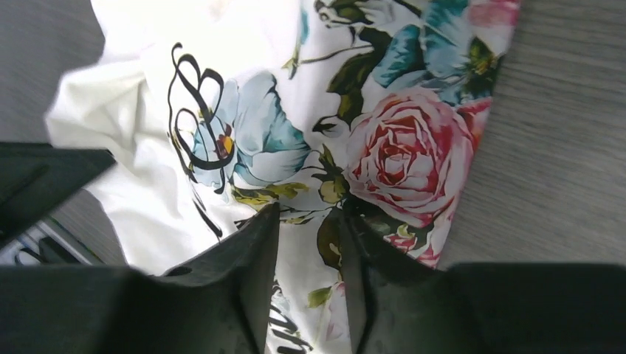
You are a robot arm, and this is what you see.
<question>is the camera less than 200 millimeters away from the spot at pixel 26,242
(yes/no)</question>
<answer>no</answer>
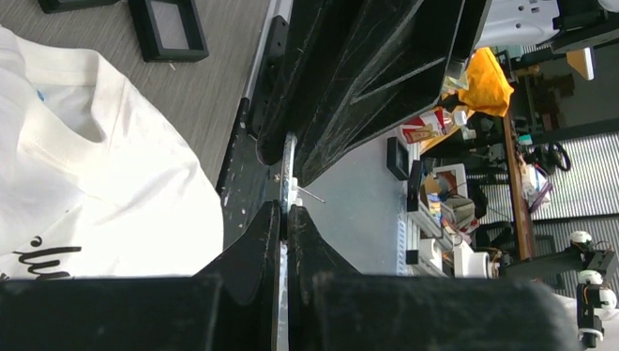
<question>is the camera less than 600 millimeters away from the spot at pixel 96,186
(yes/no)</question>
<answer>yes</answer>
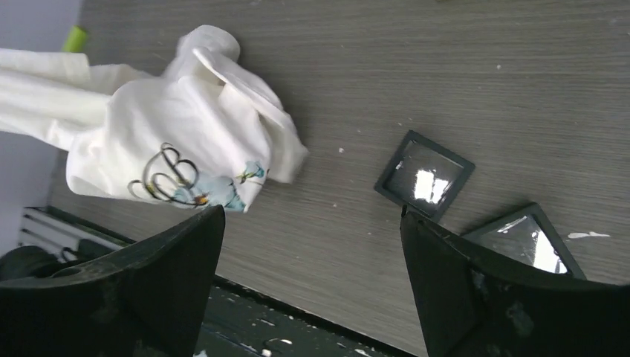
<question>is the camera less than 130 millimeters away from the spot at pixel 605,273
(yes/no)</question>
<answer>no</answer>
